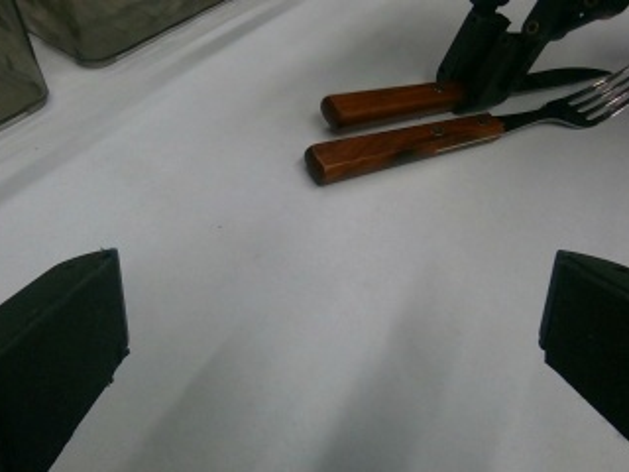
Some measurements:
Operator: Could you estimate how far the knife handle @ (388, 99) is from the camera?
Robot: That's 19.6 centimeters.
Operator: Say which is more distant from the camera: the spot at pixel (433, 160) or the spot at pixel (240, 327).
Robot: That would be the spot at pixel (433, 160).
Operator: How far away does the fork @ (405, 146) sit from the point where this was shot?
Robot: It's roughly 18.5 centimeters from the lens.
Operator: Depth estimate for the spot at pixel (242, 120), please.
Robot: Estimated at 19.0 centimeters.
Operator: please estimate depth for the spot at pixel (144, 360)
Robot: Maybe 12.1 centimeters.
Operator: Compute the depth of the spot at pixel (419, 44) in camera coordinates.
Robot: I'd estimate 25.7 centimeters.
